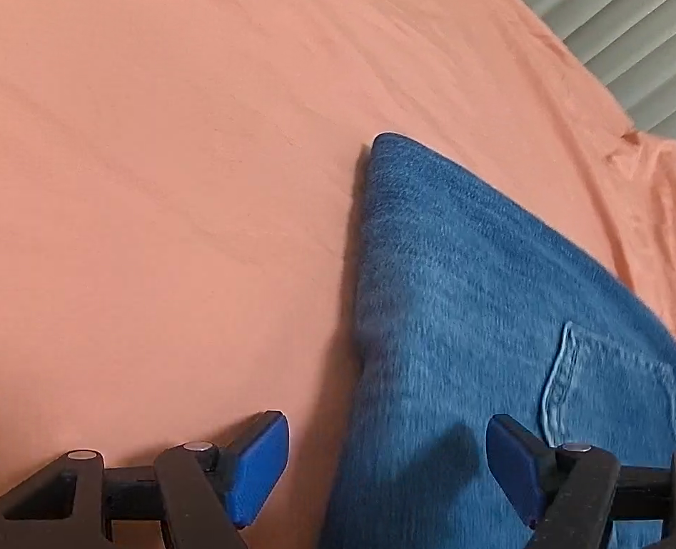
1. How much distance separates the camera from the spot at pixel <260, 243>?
168 mm.
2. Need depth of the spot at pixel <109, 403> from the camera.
114 mm.
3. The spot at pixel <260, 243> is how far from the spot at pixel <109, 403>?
72 mm.
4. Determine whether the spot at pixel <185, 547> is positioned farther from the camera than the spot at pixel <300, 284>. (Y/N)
N.
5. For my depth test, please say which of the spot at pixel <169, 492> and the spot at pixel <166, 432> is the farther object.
The spot at pixel <166, 432>.
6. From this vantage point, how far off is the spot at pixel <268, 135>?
195 mm.
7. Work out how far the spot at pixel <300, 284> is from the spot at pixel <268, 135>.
62 mm.
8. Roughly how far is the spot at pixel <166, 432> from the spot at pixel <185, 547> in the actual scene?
57 mm.
